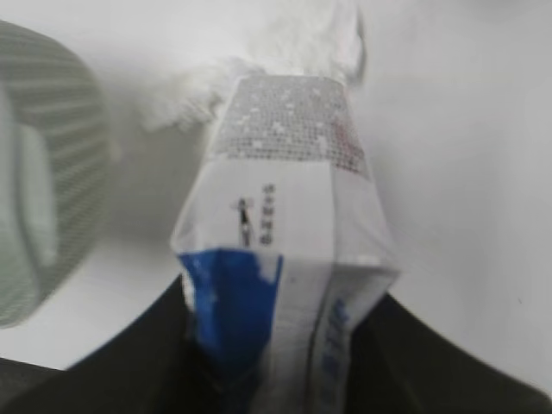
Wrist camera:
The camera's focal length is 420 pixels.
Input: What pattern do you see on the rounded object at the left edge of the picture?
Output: Stripes
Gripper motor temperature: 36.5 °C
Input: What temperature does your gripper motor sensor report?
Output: My gripper motor temperature reads 36.5 °C.
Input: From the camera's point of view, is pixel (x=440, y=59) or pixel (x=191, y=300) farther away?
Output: pixel (x=440, y=59)
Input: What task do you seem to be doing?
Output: I seem to be picking up or moving a white and blue package with my gripper.
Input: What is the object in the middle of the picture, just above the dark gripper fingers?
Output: A white and blue package
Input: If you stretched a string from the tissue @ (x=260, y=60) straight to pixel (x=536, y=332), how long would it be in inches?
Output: 12.1in
